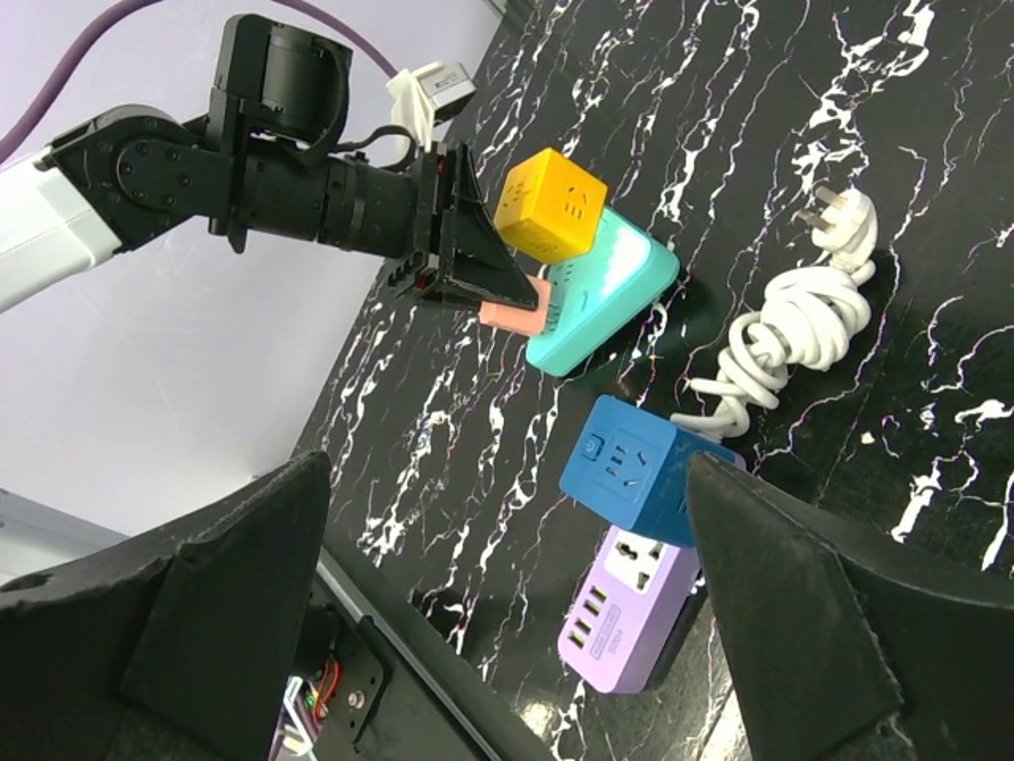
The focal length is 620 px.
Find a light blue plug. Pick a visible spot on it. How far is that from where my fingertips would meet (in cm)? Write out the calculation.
Where the fingertips would meet: pixel (505, 468), depth ≈ 14.9 cm
Light blue plug: pixel (604, 286), depth ≈ 44.0 cm
Forward = object depth − fingertip depth = 44.0 − 14.9 = 29.1 cm
Right of the fingertips ≈ 6.6 cm
Down from the fingertips ≈ -9.1 cm
Straight-line distance = √(forward² + right² + down²) = √(29.1² + 6.6² + (-9.1)²) = 31.2 cm
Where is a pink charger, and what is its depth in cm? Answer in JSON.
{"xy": [509, 317], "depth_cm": 44.8}
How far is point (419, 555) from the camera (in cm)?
54.6
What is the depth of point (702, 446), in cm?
31.5
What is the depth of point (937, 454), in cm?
30.8
